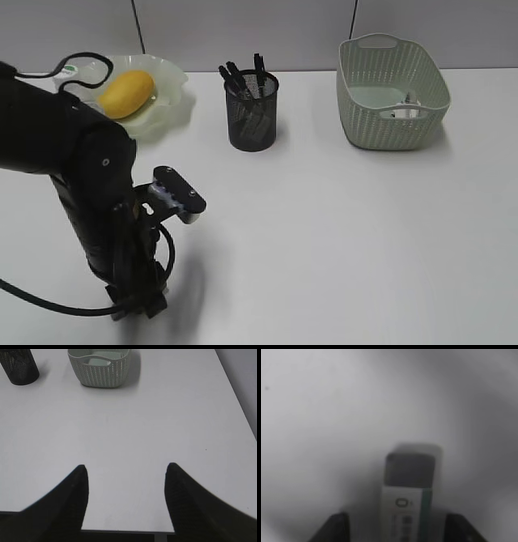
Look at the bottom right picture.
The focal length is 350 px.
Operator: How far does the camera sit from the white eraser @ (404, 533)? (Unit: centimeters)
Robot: 11.3 centimeters.
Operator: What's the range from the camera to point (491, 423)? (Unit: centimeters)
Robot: 10.8 centimeters.
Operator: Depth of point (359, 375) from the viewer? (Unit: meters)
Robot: 0.102 meters.
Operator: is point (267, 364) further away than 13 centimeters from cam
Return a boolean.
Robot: False
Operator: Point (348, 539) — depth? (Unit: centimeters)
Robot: 11.2 centimeters.
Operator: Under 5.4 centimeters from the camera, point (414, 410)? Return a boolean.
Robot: False
